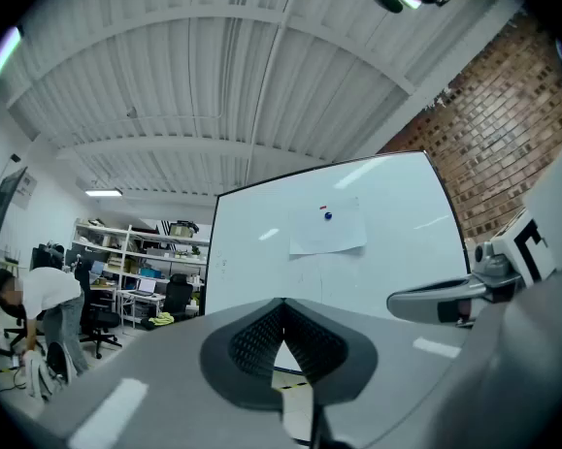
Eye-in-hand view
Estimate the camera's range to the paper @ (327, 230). 21.3 in
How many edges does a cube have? A cube has 12 edges.
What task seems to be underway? The robot seems to be working at the whiteboard, perhaps with the sheet of paper or the magnet on it, though the exact task isn't clear.
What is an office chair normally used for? It is used for sitting, usually while working at a desk.
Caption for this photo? A robot gripper faces a large whiteboard in a workshop with a high white ceiling.
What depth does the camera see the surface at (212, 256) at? 28.8 in
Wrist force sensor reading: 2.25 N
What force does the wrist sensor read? 2.25 N
